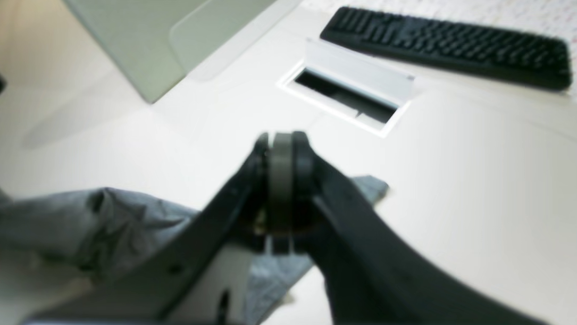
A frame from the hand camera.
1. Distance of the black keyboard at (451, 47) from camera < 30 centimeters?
No.
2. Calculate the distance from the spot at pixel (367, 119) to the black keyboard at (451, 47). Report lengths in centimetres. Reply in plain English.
~21.4 centimeters
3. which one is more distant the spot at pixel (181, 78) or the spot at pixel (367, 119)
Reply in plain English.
That's the spot at pixel (181, 78).
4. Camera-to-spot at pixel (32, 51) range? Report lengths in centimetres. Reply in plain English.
71.6 centimeters, roughly.
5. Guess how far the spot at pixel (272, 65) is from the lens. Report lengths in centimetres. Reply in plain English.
The spot at pixel (272, 65) sits about 60.6 centimeters away.
